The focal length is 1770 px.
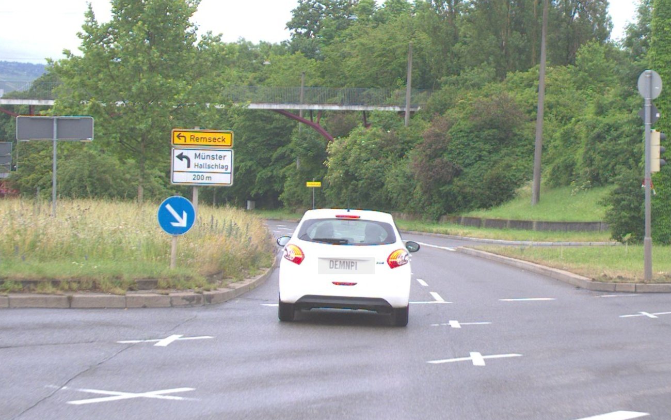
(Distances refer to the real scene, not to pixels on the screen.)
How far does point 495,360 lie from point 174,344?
11.1 feet

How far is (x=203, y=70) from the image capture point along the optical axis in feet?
218

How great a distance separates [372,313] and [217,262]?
21.4ft

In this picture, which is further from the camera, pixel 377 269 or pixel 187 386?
pixel 377 269

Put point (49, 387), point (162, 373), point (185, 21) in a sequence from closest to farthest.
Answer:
point (49, 387) < point (162, 373) < point (185, 21)

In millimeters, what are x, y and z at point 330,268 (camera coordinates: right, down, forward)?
(-66, 713, 21536)

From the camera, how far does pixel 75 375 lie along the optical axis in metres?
15.3

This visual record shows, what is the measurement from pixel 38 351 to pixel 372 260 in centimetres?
549

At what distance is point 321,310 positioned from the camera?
866 inches

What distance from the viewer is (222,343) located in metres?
19.1

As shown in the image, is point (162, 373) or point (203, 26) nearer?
point (162, 373)

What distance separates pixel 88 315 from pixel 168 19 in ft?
146

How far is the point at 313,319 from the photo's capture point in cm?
2339

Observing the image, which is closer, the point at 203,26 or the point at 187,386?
the point at 187,386

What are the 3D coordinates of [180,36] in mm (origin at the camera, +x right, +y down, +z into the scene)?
(-5754, -6386, 65993)

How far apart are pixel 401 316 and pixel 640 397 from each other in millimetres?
6926

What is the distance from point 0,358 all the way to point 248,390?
9.61 ft

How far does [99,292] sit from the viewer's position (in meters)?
23.5

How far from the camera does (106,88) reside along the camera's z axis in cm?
6727

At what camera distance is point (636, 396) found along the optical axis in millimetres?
15003

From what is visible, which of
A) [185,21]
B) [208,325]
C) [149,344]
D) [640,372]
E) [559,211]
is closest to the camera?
[640,372]

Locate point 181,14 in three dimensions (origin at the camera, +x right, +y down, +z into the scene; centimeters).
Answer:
(-572, -721, 6582)

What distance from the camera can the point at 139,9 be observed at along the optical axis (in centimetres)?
6609
